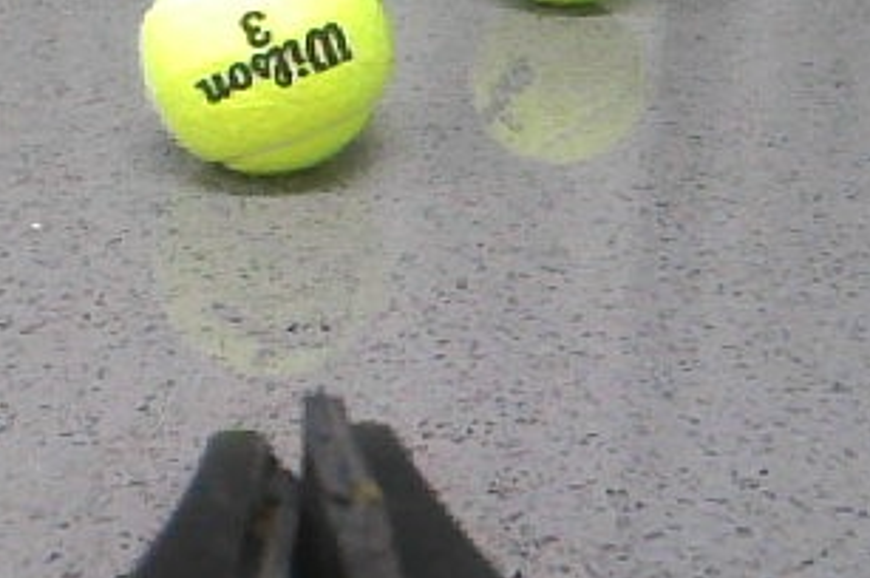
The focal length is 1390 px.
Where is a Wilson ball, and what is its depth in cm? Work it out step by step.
Pixel: (264, 26)
Endpoints: (154, 2), (377, 99)
Size in pixels = sqrt((377 - 154)^2 + (99 - 2)^2) = 243 px
True size: about 6.7 cm
Depth = focal length * true size / size in pixels = 1390 * 6.7 / 243 = 38.3 cm
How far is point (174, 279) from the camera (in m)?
0.340
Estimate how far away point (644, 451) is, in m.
0.270
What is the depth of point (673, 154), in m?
0.406
